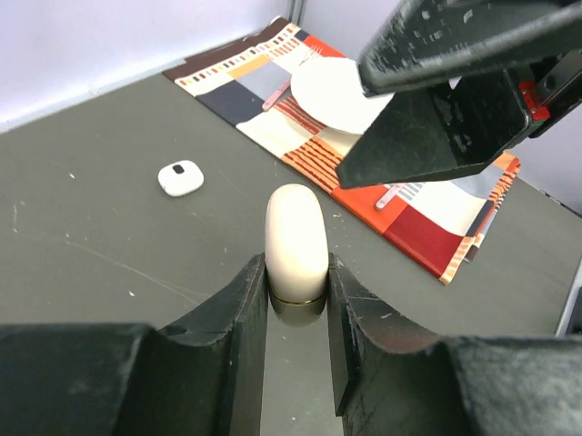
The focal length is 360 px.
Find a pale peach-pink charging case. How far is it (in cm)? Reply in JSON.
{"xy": [296, 239], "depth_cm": 11.9}
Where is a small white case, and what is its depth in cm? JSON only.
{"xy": [181, 178], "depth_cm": 45.0}
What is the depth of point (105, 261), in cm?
39.4
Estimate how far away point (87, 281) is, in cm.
37.7
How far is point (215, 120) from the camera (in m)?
0.558
